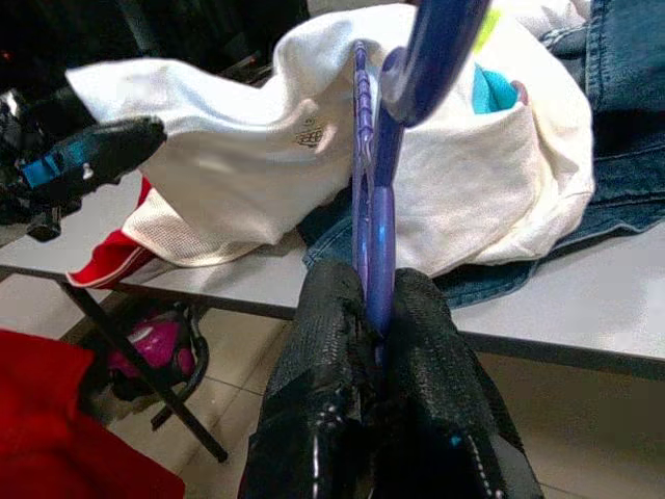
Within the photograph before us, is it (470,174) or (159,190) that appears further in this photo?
(159,190)

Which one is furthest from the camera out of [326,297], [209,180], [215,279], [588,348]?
[215,279]

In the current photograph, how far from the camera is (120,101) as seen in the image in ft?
0.719

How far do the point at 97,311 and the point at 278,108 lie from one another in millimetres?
727

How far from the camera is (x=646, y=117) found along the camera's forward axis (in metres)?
0.250

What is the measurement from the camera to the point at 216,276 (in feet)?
1.298

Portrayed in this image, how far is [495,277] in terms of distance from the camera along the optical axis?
258mm

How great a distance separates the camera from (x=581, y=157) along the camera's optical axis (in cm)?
21.8

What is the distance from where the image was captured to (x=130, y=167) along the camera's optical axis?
21.2 cm

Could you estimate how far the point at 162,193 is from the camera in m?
0.299

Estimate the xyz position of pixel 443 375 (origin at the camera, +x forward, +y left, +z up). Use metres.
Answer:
(0.061, -0.016, -0.019)

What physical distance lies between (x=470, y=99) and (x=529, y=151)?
1.64 inches

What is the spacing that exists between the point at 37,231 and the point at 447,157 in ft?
0.709

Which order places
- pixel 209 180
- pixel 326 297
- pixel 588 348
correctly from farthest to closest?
pixel 209 180 > pixel 588 348 > pixel 326 297

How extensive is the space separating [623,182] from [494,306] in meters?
0.117

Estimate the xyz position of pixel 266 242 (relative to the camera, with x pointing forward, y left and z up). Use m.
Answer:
(0.363, 0.057, 0.004)

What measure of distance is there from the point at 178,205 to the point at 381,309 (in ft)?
0.889

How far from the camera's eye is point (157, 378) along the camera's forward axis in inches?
36.24

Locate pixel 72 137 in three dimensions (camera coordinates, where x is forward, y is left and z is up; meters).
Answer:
(0.200, 0.126, 0.053)

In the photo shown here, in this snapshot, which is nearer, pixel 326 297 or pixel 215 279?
pixel 326 297

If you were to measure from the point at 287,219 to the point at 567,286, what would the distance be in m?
0.207

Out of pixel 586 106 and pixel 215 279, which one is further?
pixel 215 279

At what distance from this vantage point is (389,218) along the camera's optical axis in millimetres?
82
